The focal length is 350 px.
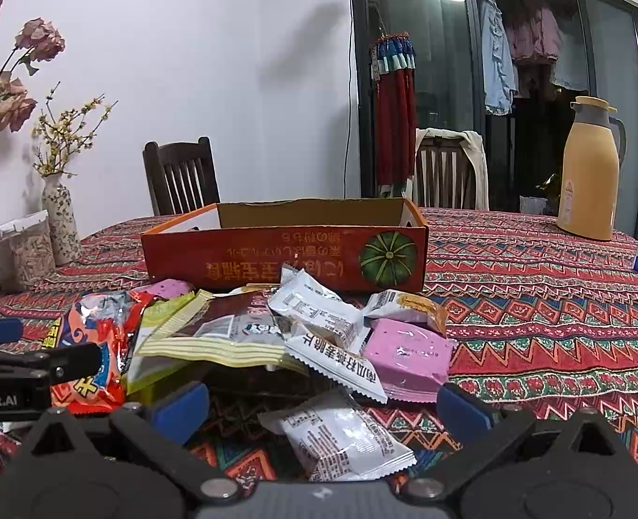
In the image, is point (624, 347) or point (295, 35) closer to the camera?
point (624, 347)

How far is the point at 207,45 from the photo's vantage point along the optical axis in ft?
4.373

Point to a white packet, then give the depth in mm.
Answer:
[347,439], 158 mm

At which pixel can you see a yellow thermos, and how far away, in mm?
(589,169), 553 mm

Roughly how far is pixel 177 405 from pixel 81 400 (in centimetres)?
16.0

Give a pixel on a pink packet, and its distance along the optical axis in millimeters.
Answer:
(405,356), 230 millimeters

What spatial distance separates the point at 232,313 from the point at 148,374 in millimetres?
70

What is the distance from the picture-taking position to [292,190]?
214.7 centimetres

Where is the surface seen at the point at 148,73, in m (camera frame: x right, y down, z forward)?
(-0.577, -0.654, 0.976)

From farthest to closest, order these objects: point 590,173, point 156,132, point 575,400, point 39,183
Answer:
point 156,132 > point 39,183 > point 590,173 > point 575,400

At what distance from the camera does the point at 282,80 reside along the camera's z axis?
76.66 inches

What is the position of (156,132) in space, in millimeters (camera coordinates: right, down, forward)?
(-559, -453, 1070)

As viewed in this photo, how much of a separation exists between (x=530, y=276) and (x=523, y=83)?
3.234m

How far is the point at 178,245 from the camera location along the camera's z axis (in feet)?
1.249

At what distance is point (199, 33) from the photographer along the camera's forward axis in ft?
4.077

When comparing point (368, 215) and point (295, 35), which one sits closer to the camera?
point (368, 215)

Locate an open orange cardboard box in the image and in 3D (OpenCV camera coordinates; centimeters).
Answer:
(284,258), at (-3.6, -0.1, 36.7)

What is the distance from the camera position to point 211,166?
139.6cm

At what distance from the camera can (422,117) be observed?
2.023 m

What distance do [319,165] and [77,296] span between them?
5.988ft

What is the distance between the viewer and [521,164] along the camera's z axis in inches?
126.15
